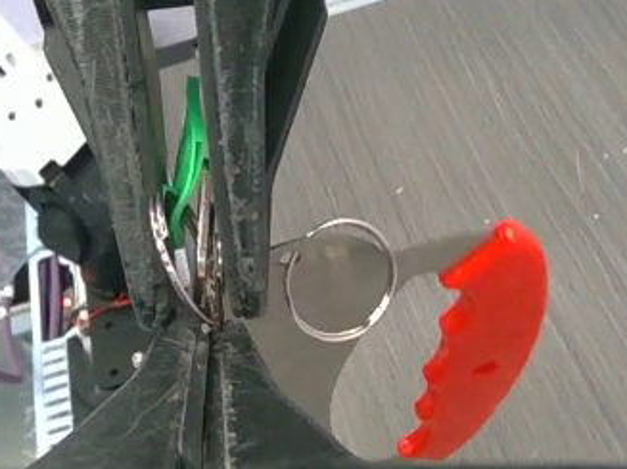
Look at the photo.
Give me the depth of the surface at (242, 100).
12.6 cm
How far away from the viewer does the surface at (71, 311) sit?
61.3 cm
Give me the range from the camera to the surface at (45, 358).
59.2 cm
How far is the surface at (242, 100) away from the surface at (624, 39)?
63.8 cm
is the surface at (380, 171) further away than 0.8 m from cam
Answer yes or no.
no
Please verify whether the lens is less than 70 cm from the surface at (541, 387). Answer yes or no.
yes
